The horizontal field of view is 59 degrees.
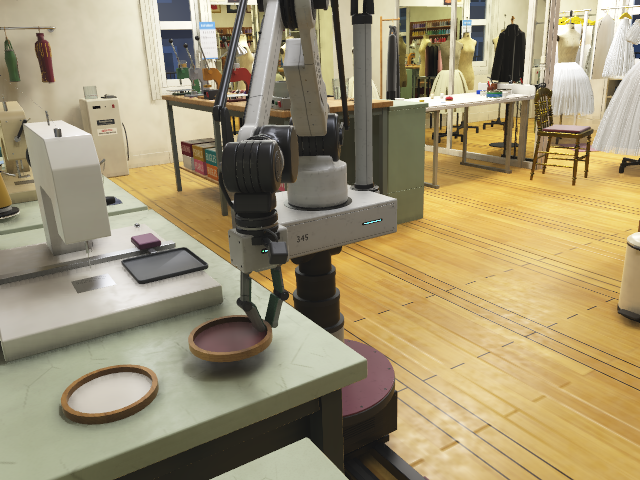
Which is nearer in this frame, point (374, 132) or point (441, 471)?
point (441, 471)

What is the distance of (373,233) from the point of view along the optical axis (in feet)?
5.12

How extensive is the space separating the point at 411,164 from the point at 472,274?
3.828 feet

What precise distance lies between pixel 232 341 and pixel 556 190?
4650 mm

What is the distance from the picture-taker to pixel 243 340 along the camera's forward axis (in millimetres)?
860

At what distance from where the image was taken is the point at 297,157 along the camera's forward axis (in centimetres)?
93.0

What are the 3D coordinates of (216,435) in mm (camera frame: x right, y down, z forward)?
(-137, 258, 742)

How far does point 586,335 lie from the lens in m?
2.47

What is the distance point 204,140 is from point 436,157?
84.47 inches

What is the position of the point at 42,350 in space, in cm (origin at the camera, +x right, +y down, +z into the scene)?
(-44.8, 17.8, 90.8)

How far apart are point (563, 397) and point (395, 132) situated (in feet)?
7.58

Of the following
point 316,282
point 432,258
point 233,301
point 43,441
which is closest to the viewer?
point 43,441

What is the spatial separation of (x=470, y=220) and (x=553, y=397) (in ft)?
7.38

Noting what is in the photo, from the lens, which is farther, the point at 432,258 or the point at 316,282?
the point at 432,258

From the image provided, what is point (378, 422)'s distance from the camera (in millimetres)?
1730

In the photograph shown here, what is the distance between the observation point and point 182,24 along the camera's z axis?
661.2 cm

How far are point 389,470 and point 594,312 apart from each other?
150.4 cm

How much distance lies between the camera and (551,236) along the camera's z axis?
3752 mm

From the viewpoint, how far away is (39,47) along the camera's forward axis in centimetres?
549.6

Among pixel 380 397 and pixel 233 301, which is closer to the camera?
pixel 233 301

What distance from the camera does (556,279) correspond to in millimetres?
3068

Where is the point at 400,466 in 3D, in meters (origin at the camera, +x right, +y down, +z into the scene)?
(0.241, 0.679, 1.684)

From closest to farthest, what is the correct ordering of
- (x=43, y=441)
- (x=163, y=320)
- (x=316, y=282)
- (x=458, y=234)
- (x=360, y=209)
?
(x=43, y=441)
(x=163, y=320)
(x=360, y=209)
(x=316, y=282)
(x=458, y=234)
